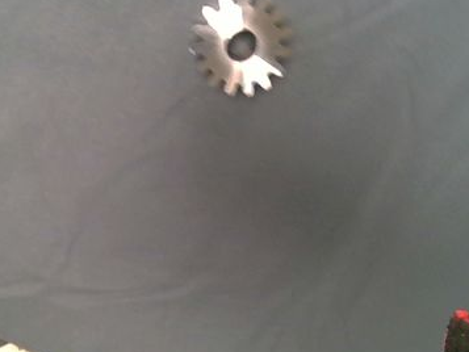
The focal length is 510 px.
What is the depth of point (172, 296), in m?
0.34
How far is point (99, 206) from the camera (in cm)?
31.3
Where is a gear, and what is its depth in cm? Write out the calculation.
Pixel: (239, 47)
Edge pixels: (215, 8), (271, 83)
Size in the image = sqrt((271 - 215)^2 + (83 - 8)^2) = 94 px
Real size ≈ 4.6 cm
Distance from the camera = focal length * real size / size in the image = 510 * 4.6 / 94 = 25.0 cm
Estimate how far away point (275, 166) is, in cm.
30.0
